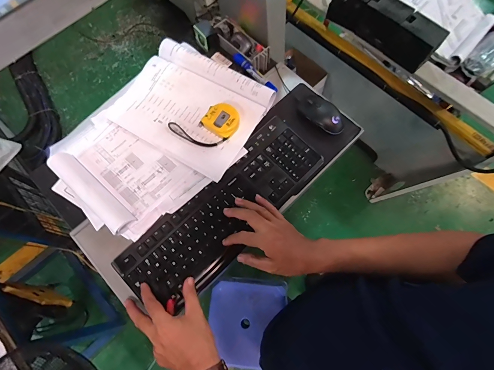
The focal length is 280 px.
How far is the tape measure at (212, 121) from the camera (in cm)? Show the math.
Edges: (177, 135), (238, 111)
True size ≈ 13.6 cm
Size in the image = sqrt((238 - 177)^2 + (135 - 111)^2) = 66 px
Distance = focal length * true size / size in the image = 280 * 13.6 / 66 = 57.7 cm
